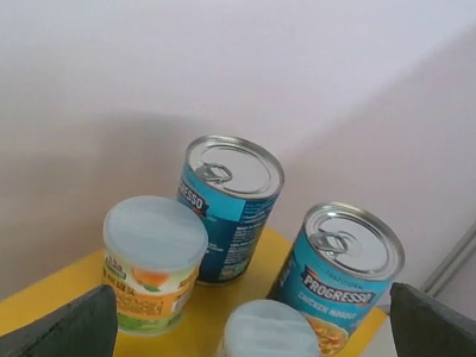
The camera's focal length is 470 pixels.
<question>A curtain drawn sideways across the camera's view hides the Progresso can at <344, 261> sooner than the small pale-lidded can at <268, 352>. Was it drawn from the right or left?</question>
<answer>right</answer>
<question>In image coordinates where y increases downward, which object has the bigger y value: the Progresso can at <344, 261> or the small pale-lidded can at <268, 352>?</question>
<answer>the small pale-lidded can</answer>
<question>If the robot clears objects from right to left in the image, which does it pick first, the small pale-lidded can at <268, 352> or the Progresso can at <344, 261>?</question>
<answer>the Progresso can</answer>
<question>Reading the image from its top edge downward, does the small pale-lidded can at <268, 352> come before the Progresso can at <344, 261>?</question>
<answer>no</answer>
